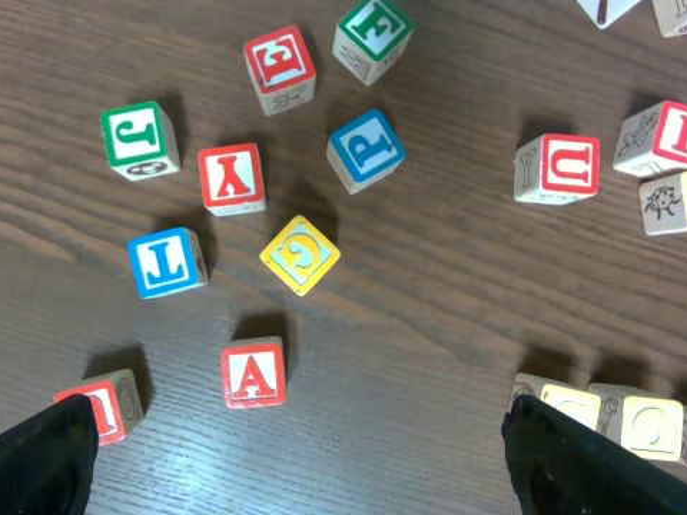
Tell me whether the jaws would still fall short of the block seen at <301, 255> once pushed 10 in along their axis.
no

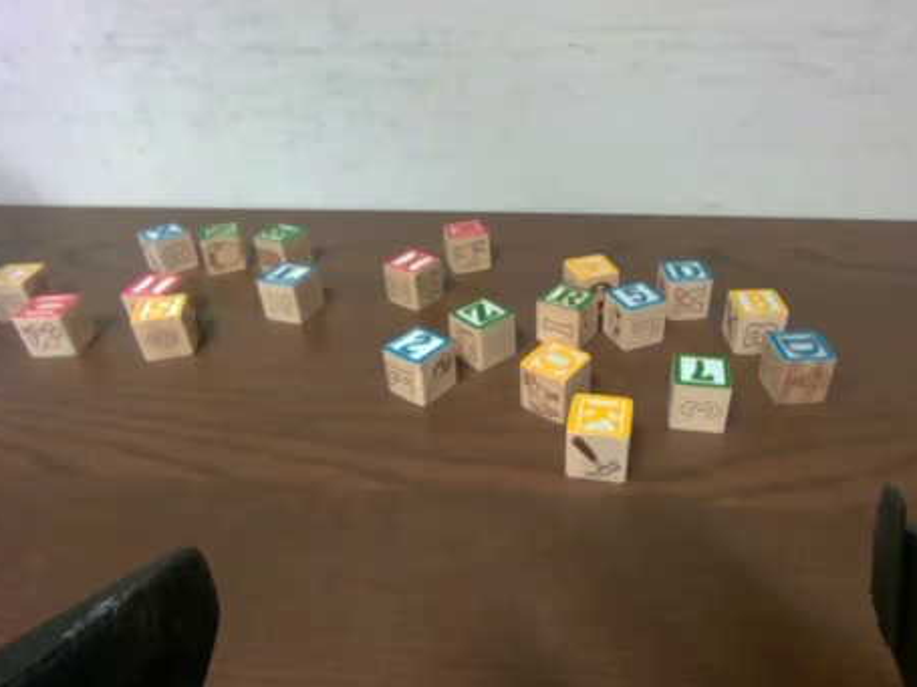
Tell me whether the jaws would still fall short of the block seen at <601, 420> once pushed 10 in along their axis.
no

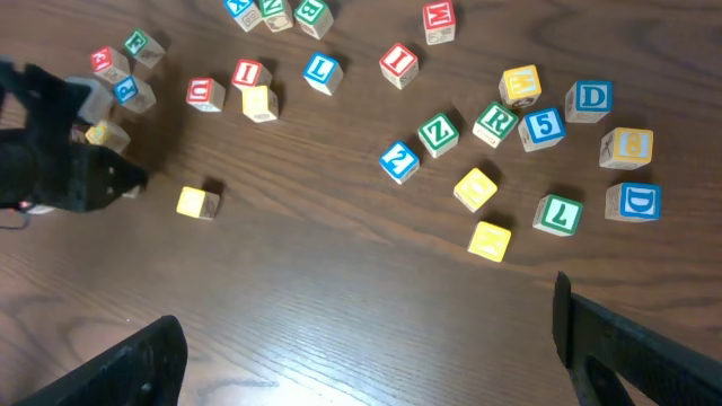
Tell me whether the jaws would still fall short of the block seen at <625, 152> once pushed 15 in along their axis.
no

